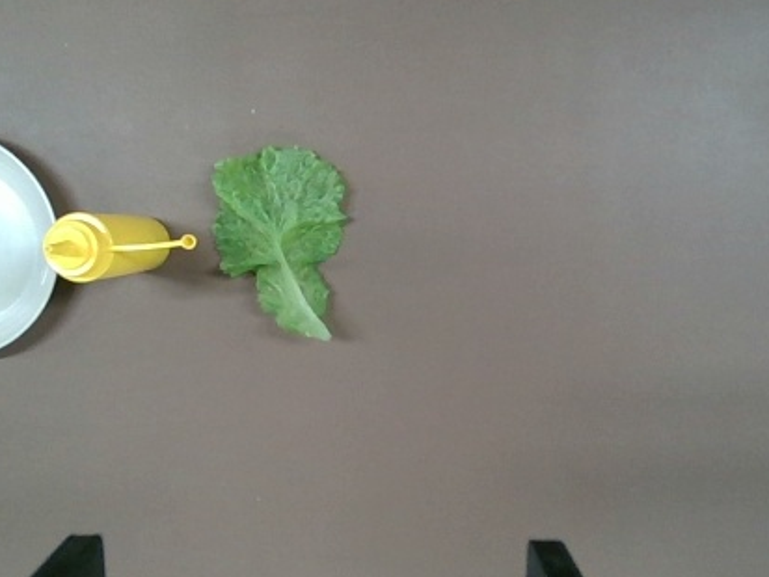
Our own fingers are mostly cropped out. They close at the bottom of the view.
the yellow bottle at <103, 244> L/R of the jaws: left
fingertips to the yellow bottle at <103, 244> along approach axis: 331 mm
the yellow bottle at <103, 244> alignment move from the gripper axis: 165 mm to the left, then 56 mm up
